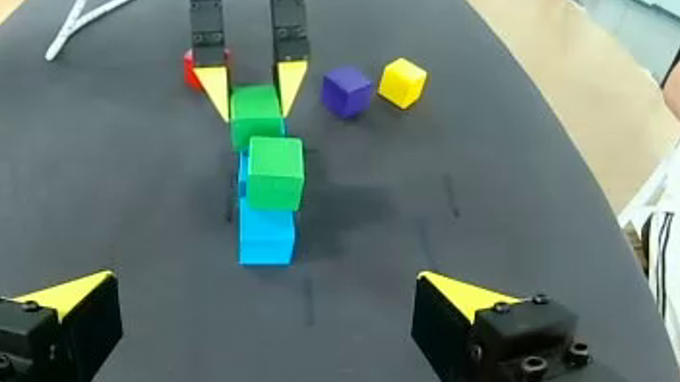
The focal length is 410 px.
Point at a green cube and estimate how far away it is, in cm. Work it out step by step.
Location: (276, 158)
Edge pixels: (273, 210), (277, 139)
Apparent span = √((277 - 273)² + (210 - 139)²) = 71 px
Real span ≈ 4.0 cm
Depth = focal length · real span / apparent span = 410 · 4.0 / 71 = 23.1 cm
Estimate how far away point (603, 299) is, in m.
0.219
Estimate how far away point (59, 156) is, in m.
0.284
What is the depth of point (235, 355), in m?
0.193
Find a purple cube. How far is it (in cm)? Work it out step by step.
Location: (343, 90)
Edge pixels: (326, 74), (364, 106)
Apparent span = √((364 - 326)² + (106 - 74)²) = 50 px
Real span ≈ 4.3 cm
Depth = focal length · real span / apparent span = 410 · 4.3 / 50 = 35.3 cm
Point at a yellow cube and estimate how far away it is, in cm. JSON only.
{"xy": [405, 80], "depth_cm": 35.3}
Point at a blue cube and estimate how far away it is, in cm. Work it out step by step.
Location: (266, 231)
Edge pixels: (239, 231), (295, 231)
Apparent span = 295 - 239 = 56 px
Real span ≈ 3.1 cm
Depth = focal length · real span / apparent span = 410 · 3.1 / 56 = 22.7 cm
